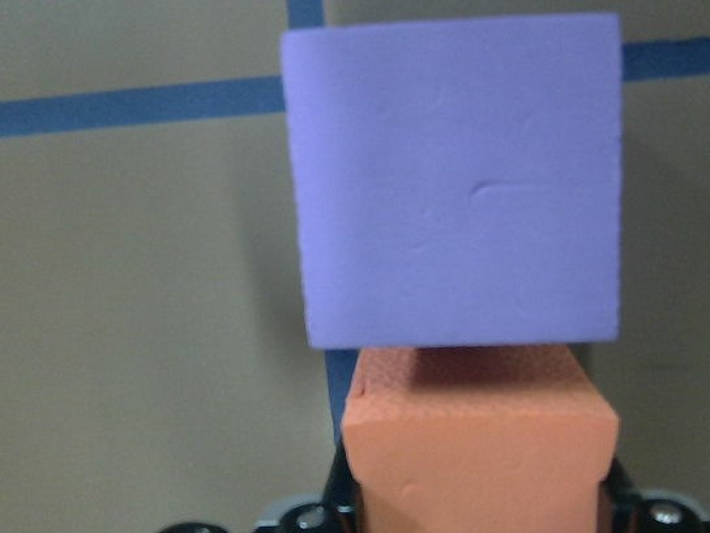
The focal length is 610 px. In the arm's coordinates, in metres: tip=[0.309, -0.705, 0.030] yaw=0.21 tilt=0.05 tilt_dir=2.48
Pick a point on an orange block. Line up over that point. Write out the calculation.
Orange block: at (477, 485)
Spot straight below the gripper: (472, 459)
Offset right in the picture ≈ 0.000 m
Offset up in the picture ≈ 0.006 m, after correcting for the viewing angle (in raw pixels, the point is below the landing spot)
Picture right, in the arm's axes = (cos(yaw), sin(yaw)) = (cos(0.21), sin(0.21)) = (0.978, 0.208)
Picture up, in the arm's axes = (-sin(yaw), cos(yaw)) = (-0.208, 0.978)
Move = offset right × picture right + offset up × picture up = 0.000 × (0.978, 0.208) + 0.006 × (-0.208, 0.978) = (-0.001, 0.006) m
New position = tip + move = (0.309, -0.705) + (-0.001, 0.006) = (0.308, -0.699) m
Distance to move = √((-0.001)² + 0.006²) = 0.006 m
Lined up before moving (within 0.02 m)? 0.006 < 0.02, so yes
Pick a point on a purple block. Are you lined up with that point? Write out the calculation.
Purple block: at (457, 177)
Spot straight below the gripper: (472, 459)
Offset right in the picture ≈ -0.002 m
Offset up in the picture ≈ 0.070 m
Picture right, in the arm's axes = (cos(yaw), sin(yaw)) = (cos(0.21), sin(0.21)) = (0.978, 0.208)
Picture up, in the arm's axes = (-sin(yaw), cos(yaw)) = (-0.208, 0.978)
Move = offset right × picture right + offset up × picture up = -0.002 × (0.978, 0.208) + 0.070 × (-0.208, 0.978) = (-0.017, 0.068) m
New position = tip + move = (0.309, -0.705) + (-0.017, 0.068) = (0.292, -0.637) m
Distance to move = √((-0.017)² + 0.068²) = 0.070 m
Lined up (within 0.02 m)? 0.070 ≥ 0.02, so no
